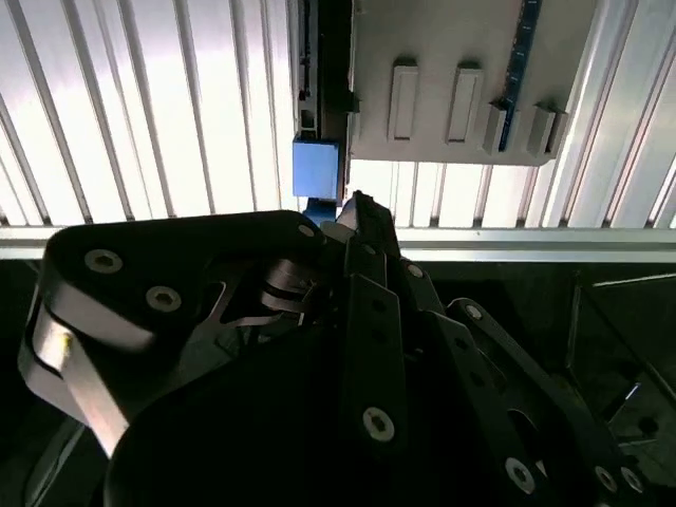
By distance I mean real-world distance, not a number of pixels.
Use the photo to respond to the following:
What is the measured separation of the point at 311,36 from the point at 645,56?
0.916 feet

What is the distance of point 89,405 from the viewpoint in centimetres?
7.3

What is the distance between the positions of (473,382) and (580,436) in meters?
0.028

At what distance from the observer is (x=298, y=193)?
19.5cm

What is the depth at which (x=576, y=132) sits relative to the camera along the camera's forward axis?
0.332 metres

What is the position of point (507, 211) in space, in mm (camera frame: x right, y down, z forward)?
(152, -35, 371)

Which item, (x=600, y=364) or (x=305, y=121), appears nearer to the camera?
(x=305, y=121)

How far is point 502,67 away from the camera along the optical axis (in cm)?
30.1

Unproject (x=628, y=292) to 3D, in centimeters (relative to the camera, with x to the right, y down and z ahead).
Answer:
(86.8, 12.2, 122.9)

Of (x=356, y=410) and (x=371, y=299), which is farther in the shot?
(x=371, y=299)

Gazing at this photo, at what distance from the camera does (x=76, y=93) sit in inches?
12.71

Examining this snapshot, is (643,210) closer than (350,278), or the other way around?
(350,278)

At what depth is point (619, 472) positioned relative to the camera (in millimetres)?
83

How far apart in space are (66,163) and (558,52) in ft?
1.310

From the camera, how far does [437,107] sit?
0.315m

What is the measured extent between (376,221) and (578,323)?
1.390 metres

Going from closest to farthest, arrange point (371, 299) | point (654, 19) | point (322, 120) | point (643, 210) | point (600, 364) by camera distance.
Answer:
point (371, 299) → point (322, 120) → point (654, 19) → point (643, 210) → point (600, 364)

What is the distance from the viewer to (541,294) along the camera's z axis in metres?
1.378

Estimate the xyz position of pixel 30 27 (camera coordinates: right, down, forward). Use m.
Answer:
(-0.222, -0.161, 0.299)

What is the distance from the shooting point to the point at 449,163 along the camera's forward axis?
343 millimetres

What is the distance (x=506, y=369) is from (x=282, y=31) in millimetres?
283

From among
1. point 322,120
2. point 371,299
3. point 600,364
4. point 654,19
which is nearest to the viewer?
point 371,299

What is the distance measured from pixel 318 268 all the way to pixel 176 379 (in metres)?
0.047
